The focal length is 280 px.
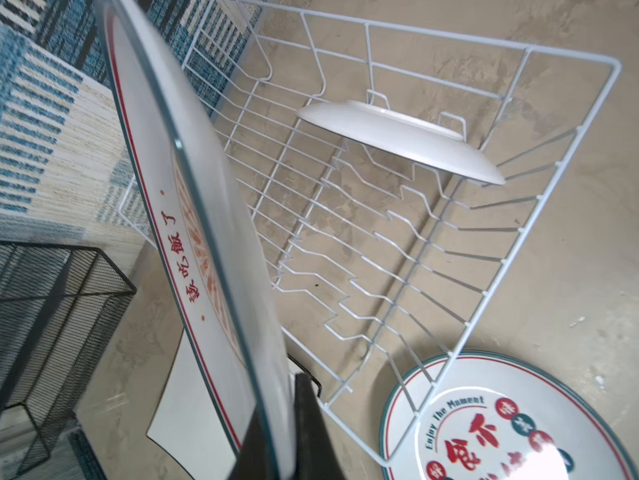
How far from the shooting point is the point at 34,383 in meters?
0.46

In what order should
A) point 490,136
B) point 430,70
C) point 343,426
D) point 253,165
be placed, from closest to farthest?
1. point 343,426
2. point 490,136
3. point 430,70
4. point 253,165

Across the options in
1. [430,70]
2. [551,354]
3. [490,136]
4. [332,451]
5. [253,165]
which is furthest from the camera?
[253,165]

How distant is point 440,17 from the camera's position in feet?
1.24

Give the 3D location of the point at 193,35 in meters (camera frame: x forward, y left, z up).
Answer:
(0.435, 0.215, 0.323)

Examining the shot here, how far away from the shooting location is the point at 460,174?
20.3 centimetres

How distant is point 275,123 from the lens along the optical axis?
0.45 m

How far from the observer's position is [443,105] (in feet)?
1.20

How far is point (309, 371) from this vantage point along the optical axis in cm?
35.8

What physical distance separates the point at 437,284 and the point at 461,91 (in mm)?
225

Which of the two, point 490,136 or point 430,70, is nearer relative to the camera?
point 490,136

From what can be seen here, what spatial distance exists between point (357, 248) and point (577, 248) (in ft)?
0.72

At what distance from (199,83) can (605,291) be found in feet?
2.00

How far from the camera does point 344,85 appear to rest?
413 mm

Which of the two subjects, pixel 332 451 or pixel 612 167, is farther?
pixel 612 167

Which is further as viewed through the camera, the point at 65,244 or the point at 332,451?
the point at 65,244

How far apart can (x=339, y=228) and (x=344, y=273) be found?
5.9cm

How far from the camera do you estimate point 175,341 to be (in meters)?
0.46

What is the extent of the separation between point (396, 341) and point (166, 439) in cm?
36.0

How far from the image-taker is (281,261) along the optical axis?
16.11 inches

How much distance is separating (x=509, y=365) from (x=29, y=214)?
0.63 m

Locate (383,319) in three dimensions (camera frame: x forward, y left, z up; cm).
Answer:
(34.9, -7.5, -9.0)

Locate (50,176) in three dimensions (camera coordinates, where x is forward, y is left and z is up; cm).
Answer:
(36.0, 39.8, 8.7)
